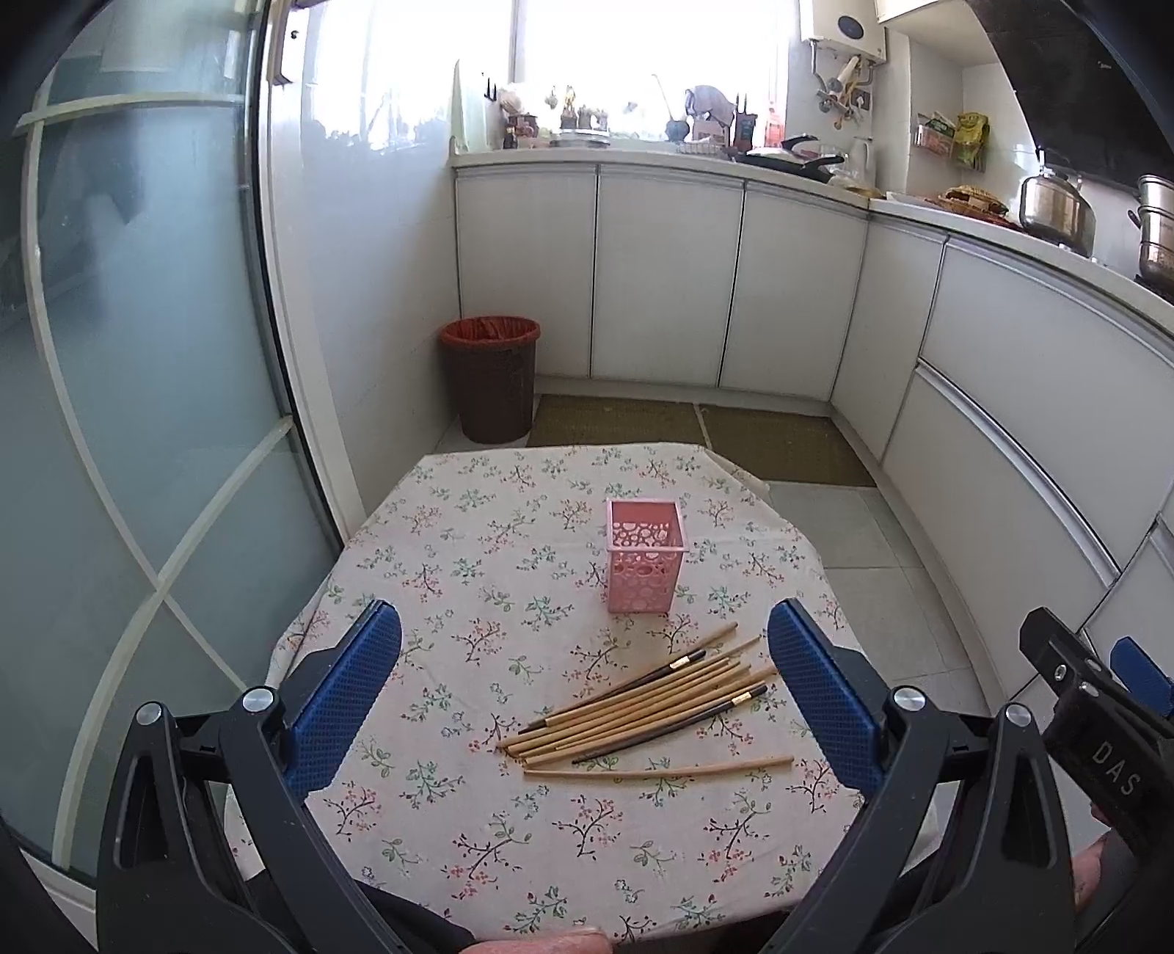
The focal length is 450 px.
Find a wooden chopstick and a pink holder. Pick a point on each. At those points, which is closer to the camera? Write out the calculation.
Wooden chopstick: at (637, 680), depth ≈ 39.8 cm
Pink holder: at (646, 531), depth ≈ 48.6 cm
Comparison: 39.8 < 48.6
Closer: wooden chopstick
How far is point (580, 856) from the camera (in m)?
0.26
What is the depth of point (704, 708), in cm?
37.2
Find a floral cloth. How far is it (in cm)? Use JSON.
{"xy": [486, 551], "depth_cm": 53.8}
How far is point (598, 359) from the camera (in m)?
1.34
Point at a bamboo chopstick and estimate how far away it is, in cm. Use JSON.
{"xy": [772, 759], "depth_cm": 32.3}
